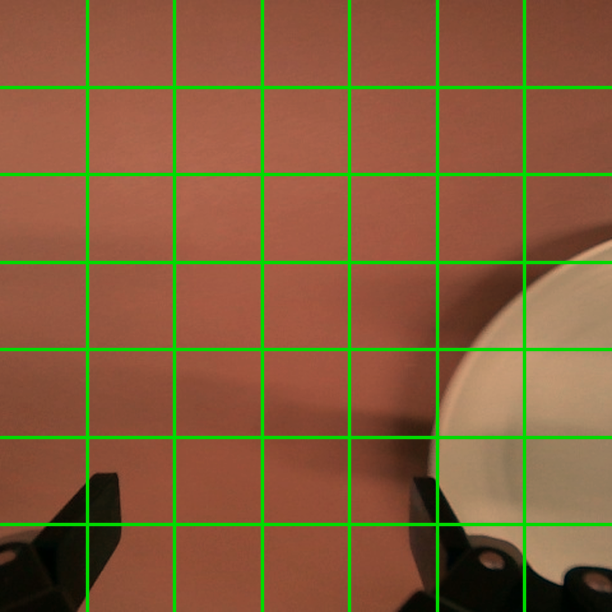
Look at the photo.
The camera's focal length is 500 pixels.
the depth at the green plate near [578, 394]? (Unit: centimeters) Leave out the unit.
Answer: 23.2
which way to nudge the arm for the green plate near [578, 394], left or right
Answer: right
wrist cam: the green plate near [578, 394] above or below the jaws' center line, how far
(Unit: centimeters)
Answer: up 1.1
